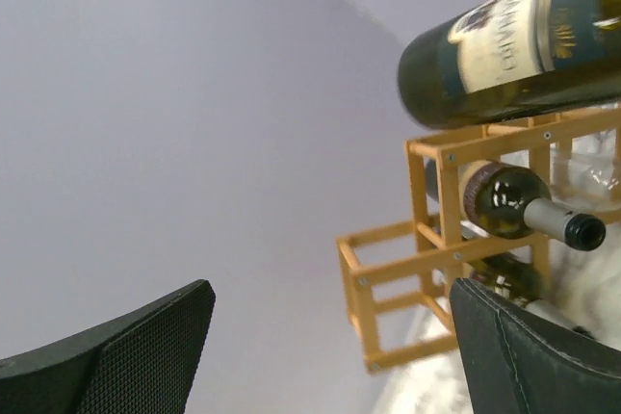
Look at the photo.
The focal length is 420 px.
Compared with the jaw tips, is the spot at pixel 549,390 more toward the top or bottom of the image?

bottom

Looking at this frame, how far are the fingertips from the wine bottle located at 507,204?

approximately 29.9 cm

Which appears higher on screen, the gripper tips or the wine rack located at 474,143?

the wine rack located at 474,143

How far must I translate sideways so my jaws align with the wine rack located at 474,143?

right 13.1 cm

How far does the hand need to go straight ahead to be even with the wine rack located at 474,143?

approximately 25.3 cm

